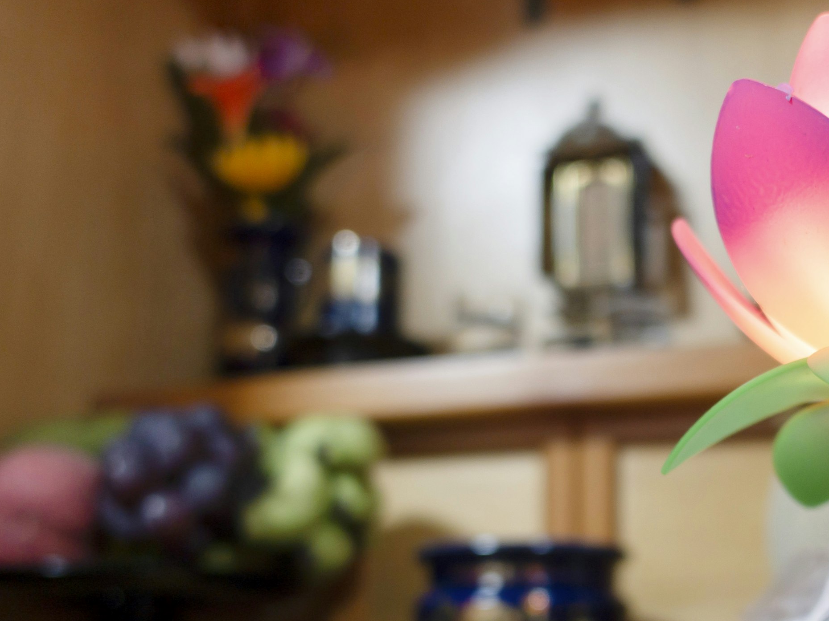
> Measure the metal lantern located at (607, 237) to the dark blue ceramic pot located at (521, 614), straight line. I need it in cm. Reply in plain English.
Just about 23.7 cm.
> Let me know whether the dark blue ceramic pot located at (521, 614) is farther from the camera than 100 cm. Yes or no?
no
> I'd like to know how much farther point (137, 161) is than point (501, 578) from where the camera is. I need it in cm. Reply in plain English.
21.2 cm, approximately.
> The metal lantern located at (607, 237) is how far from the camera, in cm? Reply in plain English.
Somewhere near 71.4 cm.
> Compute the depth of point (564, 419) in camera coordinates. I need it in cm. Reply in plain English.
The depth is 68.1 cm.
> Camera distance of point (315, 12), in cm? Reply in plain English.
Estimated at 88.6 cm.
